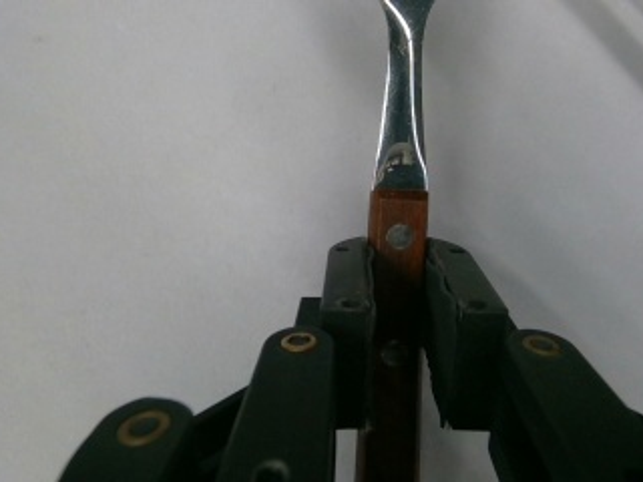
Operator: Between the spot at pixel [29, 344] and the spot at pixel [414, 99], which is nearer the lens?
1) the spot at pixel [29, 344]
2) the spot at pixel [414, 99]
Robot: 2
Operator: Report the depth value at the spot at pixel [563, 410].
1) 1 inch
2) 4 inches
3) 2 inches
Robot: 3
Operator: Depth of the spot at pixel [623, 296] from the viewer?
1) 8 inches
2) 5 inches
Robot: 2
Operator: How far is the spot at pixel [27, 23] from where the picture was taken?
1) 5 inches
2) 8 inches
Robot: 1
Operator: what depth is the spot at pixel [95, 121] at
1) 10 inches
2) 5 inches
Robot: 2
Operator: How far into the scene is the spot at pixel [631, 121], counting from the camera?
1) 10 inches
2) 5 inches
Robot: 2
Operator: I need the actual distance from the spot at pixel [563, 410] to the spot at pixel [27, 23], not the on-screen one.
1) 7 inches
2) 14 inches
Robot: 1
